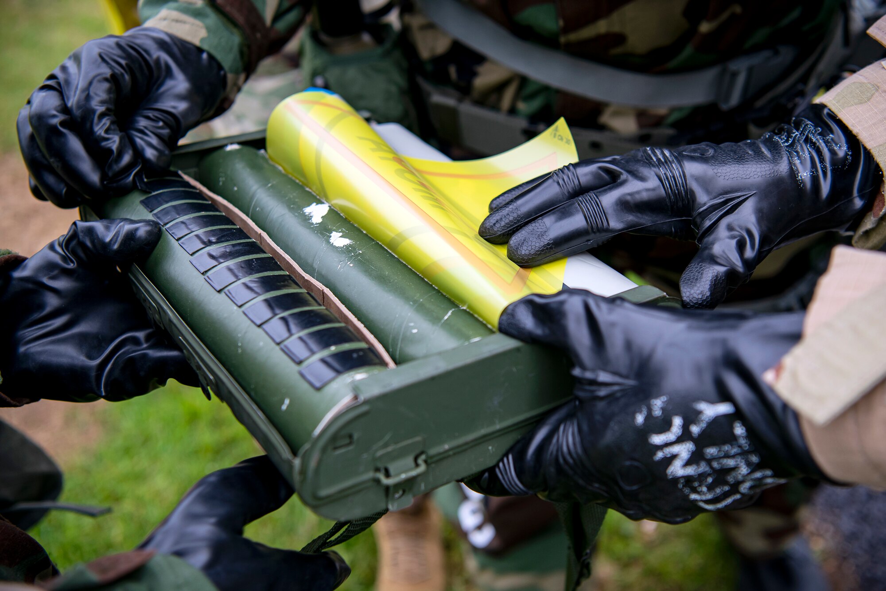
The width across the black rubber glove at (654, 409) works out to 11.9cm.
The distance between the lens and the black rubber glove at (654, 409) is 47.2cm.
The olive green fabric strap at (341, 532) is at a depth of 55.6cm.
